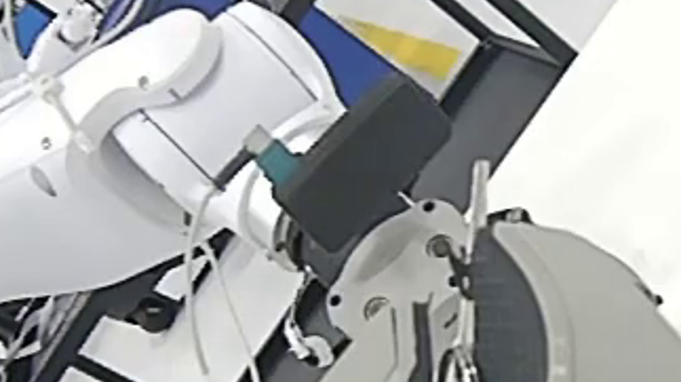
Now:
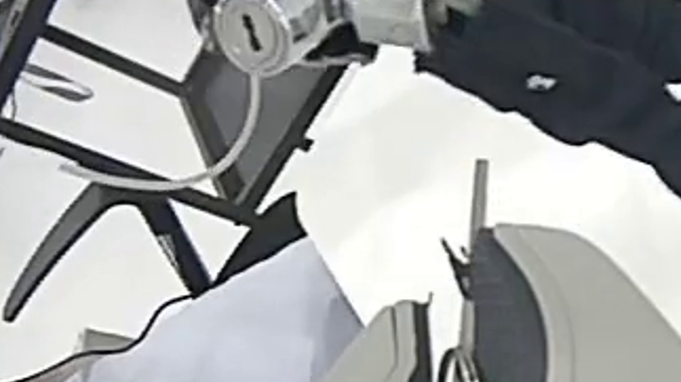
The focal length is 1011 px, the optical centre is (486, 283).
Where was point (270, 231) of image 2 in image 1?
out of view
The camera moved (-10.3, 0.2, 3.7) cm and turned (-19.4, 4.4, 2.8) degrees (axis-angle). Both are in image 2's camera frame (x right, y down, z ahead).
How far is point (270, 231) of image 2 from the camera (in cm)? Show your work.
In image 1: out of view, so can't triangulate
Depth by eye ≈ 108.7 cm
